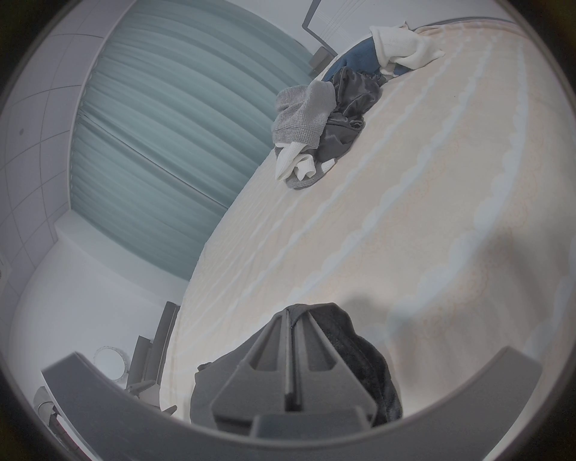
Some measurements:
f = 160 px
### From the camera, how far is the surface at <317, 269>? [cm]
15.8 cm.

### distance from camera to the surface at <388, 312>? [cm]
8.6 cm.

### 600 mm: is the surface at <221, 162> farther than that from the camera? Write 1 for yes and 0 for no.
1

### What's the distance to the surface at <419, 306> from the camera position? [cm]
7.2 cm.

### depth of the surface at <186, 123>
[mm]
1084 mm.

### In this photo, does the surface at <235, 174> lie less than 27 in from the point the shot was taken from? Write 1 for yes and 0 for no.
0

